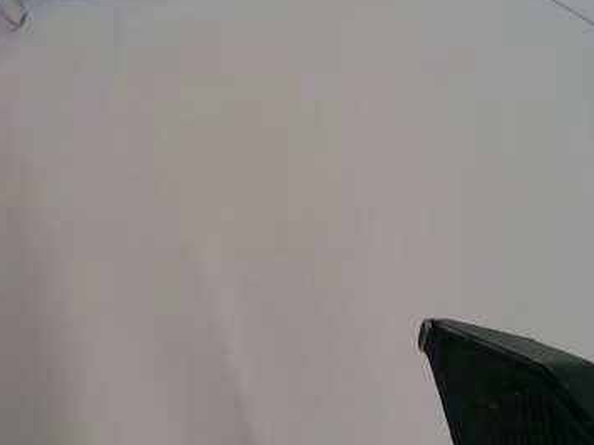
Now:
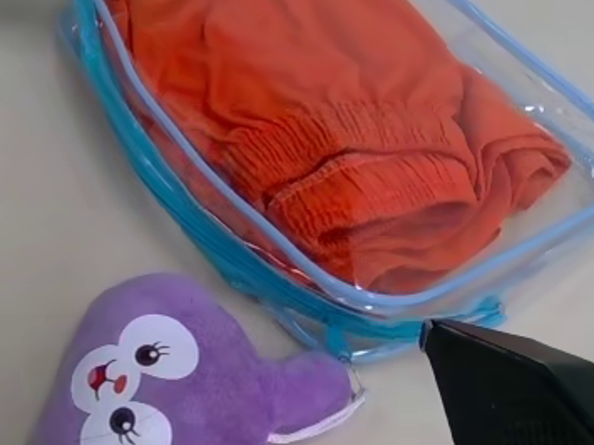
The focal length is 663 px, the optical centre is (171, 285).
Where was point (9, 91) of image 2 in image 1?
out of view
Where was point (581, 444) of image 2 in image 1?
on the gripper
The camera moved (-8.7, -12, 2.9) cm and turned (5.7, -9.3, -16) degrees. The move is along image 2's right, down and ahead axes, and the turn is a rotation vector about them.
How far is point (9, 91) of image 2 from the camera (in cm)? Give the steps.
In image 1: out of view, so can't triangulate
Estimated depth ≈ 32.2 cm
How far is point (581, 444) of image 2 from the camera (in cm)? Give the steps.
In image 1: it moves with the camera, so can't triangulate
Estimated depth ≈ 6.6 cm
